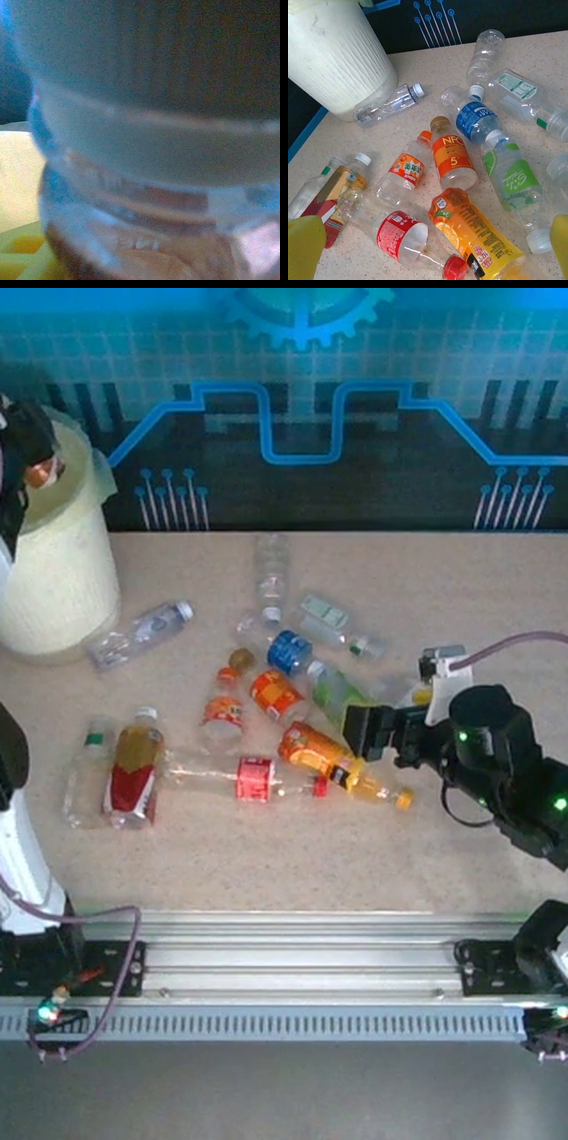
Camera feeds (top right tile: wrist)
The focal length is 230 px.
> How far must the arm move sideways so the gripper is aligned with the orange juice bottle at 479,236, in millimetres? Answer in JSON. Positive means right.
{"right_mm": 52}
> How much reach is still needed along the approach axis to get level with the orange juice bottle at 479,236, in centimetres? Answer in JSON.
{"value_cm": 12.4}
